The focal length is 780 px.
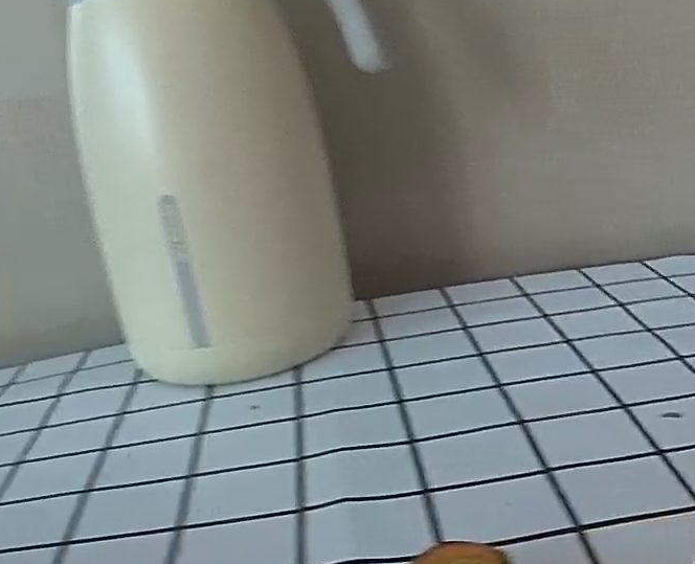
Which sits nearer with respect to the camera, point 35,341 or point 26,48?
point 26,48

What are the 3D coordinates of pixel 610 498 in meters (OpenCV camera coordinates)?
(0.095, 0.072, 0.259)

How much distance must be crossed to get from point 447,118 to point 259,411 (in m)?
0.253

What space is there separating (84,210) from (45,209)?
0.028 m

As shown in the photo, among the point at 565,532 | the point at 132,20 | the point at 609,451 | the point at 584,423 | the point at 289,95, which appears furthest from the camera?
the point at 289,95

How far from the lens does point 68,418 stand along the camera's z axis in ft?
1.313

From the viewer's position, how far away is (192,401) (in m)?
0.392

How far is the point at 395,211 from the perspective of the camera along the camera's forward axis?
0.529m

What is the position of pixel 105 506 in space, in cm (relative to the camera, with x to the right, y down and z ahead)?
(-10.0, 9.1, 30.1)

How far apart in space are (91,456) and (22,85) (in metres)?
0.282

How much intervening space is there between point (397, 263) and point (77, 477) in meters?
0.277

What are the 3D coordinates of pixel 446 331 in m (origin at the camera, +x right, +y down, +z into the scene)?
(0.055, 0.026, 0.435)

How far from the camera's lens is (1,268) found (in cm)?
52.2

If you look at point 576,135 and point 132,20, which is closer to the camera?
point 132,20

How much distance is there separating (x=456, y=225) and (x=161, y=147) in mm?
229

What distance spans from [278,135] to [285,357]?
4.54 inches

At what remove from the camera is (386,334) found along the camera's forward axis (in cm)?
44.1

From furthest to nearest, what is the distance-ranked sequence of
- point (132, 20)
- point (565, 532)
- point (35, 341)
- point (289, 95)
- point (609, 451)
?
point (35, 341)
point (289, 95)
point (132, 20)
point (609, 451)
point (565, 532)

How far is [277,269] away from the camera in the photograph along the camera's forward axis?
0.398 m

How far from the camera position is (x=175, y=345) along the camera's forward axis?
0.398 metres

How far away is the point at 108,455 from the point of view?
348 mm

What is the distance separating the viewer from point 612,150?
0.526m
